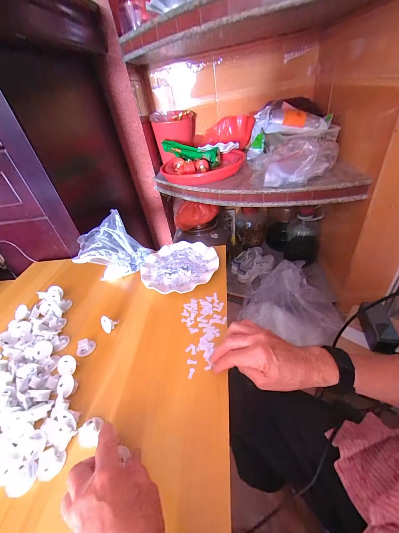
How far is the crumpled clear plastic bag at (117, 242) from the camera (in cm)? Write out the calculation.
Edge pixels: (73, 262), (121, 219)
Actual size ≈ 16.3 cm
Size in pixels = √((121 − 73)² + (262 − 219)²) = 64 px
Focal length ≈ 230 px
Distance = focal length × actual size ÷ size in pixels = 230 × 16.3 ÷ 64 = 58.6 cm
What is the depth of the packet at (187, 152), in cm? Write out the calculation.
Edge pixels: (163, 150), (220, 157)
Actual size ≈ 24.6 cm
Size in pixels = √((220 − 163)² + (157 − 150)²) = 57 px
Distance = focal length × actual size ÷ size in pixels = 230 × 24.6 ÷ 57 = 99.3 cm
